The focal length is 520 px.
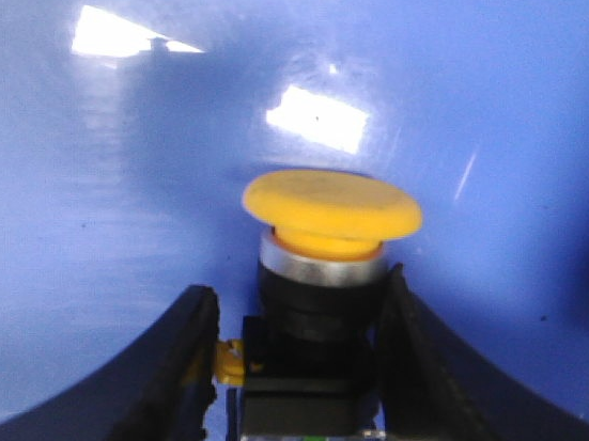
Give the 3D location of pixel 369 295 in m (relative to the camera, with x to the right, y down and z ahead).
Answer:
(0.017, 0.017, 0.118)

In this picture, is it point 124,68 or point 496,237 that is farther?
point 496,237

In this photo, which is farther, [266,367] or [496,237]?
[496,237]

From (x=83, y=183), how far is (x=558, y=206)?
120 mm

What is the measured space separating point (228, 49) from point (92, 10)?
0.030 meters

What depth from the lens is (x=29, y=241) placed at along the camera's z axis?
125 mm

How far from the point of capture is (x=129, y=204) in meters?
0.126

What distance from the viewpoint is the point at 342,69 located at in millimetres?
124

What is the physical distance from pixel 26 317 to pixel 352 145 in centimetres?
9.0

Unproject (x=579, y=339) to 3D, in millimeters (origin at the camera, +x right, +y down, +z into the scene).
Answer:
(80, 33, 149)

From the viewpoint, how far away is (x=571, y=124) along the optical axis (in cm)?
13.4

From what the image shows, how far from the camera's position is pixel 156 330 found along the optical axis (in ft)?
0.324

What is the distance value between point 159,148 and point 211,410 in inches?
2.76

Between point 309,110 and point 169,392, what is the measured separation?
0.072 meters

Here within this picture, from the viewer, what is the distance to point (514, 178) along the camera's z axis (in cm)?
13.6

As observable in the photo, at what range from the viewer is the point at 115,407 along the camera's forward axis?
0.072 m

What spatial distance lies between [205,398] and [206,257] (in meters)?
0.034

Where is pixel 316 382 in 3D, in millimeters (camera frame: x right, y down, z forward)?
(5, 35, 114)

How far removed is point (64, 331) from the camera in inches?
5.18

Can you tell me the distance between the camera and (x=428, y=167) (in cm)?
13.2
